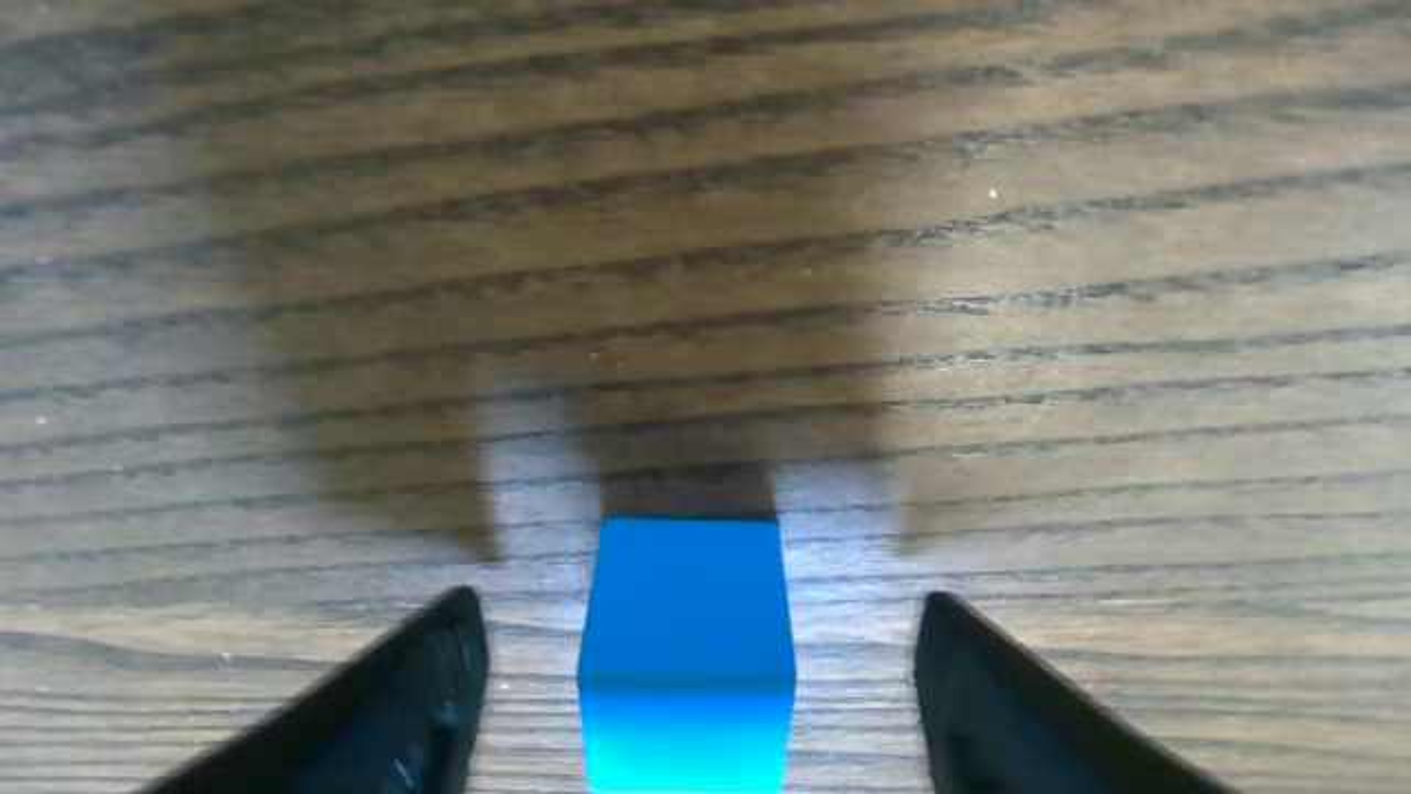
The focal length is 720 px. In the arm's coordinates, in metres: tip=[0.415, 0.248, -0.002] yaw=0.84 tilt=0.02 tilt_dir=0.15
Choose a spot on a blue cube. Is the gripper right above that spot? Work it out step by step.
Blue cube: at (684, 649)
Where the gripper would land: (704, 626)
Offset right in the image ≈ -0.002 m
Offset up in the image ≈ 0.009 m (as if seen from straight overhead; perspective puts the point's pixel below the landing spot)
Image right, in the arm's axes = (cos(yaw), sin(yaw)) = (cos(0.84), sin(0.84)) = (0.667, 0.745)
Image up, in the arm's axes = (-sin(yaw), cos(yaw)) = (-0.745, 0.667)
Move = offset right × image right + offset up × image up = -0.002 × (0.667, 0.745) + 0.009 × (-0.745, 0.667) = (-0.008, 0.005) m
New position = tip + move = (0.415, 0.248) + (-0.008, 0.005) = (0.407, 0.253) m
Distance to move = √((-0.008)² + 0.005²) = 0.009 m
Lined up (within 0.02 m)? 0.009 < 0.02, so yes
